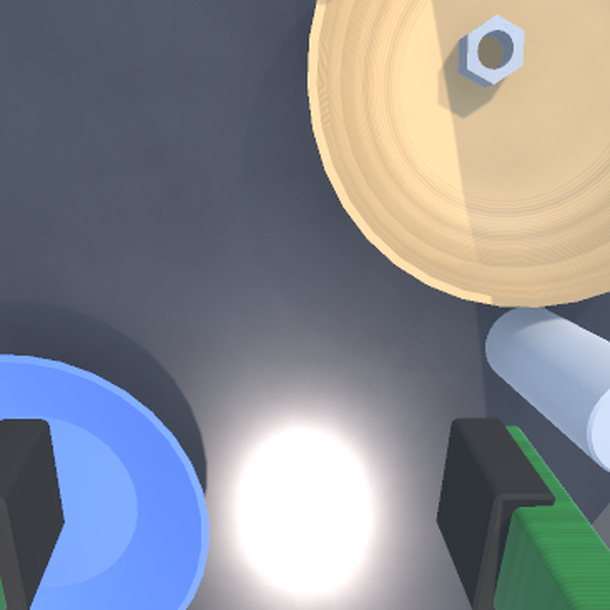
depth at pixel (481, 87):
23.2 cm
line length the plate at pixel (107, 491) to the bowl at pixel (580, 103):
24.5 cm
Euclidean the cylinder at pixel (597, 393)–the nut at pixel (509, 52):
12.3 cm
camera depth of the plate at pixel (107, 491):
25.9 cm
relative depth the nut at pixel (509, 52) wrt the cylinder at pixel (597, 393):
4.5 cm
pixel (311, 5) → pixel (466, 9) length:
5.5 cm
